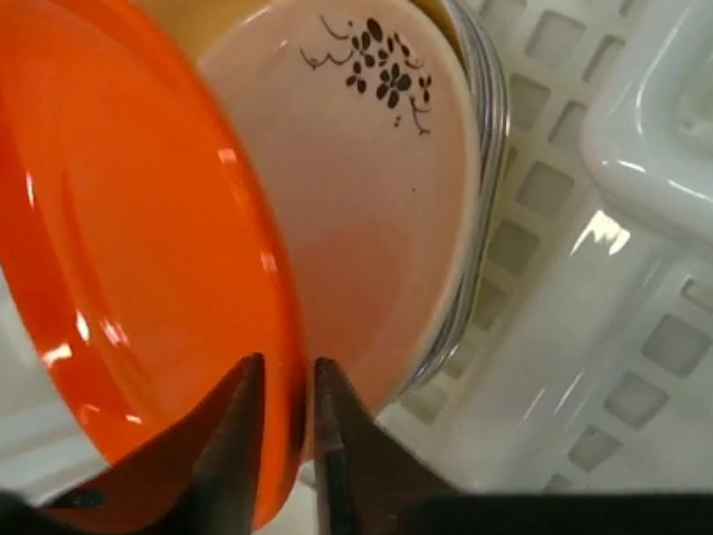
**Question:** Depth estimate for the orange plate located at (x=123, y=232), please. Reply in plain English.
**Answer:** That's 201 millimeters.

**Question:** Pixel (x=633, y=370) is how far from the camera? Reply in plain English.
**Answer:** Its depth is about 224 millimeters.

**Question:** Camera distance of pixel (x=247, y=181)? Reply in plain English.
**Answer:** Its depth is about 132 millimeters.

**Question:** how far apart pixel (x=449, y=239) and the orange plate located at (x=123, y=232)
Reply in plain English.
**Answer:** Roughly 95 millimeters in a straight line.

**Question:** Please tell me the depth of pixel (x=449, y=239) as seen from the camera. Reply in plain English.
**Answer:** 192 millimeters, roughly.

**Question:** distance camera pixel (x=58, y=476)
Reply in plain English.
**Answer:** The depth is 281 millimeters.

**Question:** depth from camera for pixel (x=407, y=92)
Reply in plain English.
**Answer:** It's 199 millimeters away.

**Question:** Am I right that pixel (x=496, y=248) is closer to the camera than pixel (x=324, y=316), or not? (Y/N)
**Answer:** N

